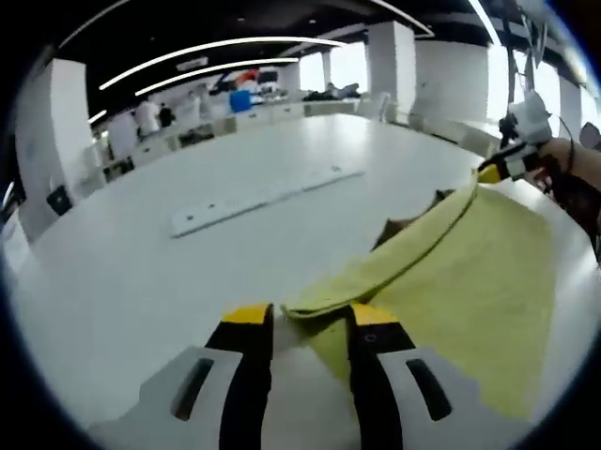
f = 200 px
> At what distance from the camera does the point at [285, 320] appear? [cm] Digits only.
11.9
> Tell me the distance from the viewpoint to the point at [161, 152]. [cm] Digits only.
146.6
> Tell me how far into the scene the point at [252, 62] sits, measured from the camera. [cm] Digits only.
480.7
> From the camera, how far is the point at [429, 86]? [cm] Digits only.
307.5
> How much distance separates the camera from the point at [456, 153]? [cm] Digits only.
40.9
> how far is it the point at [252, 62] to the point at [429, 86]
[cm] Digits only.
533.3
